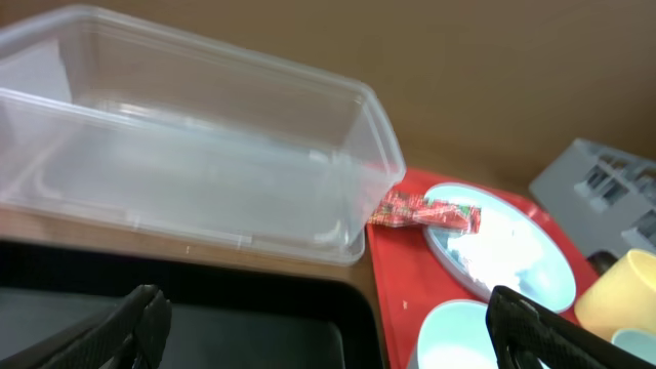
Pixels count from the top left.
nearest fingertip candidate the red wrapper vs the plate at pixel (510, 256) ... the red wrapper
gripper lateral delta to the red serving tray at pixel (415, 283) ... 8.3 cm right
approach-axis distance from the fingertips to the red serving tray ... 17.2 cm
